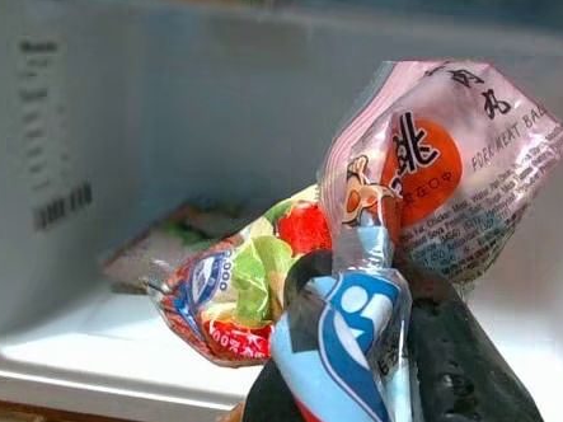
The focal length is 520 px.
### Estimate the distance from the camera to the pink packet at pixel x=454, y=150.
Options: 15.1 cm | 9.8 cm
9.8 cm

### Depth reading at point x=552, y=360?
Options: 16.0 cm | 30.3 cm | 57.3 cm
30.3 cm

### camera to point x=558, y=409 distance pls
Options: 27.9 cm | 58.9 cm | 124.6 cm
27.9 cm

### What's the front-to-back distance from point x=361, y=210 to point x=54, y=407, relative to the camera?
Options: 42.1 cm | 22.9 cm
22.9 cm

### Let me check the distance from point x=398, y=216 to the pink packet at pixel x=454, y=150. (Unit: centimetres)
2.0 cm

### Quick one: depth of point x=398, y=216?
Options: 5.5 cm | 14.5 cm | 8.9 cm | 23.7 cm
8.9 cm

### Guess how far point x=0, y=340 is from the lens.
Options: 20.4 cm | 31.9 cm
31.9 cm

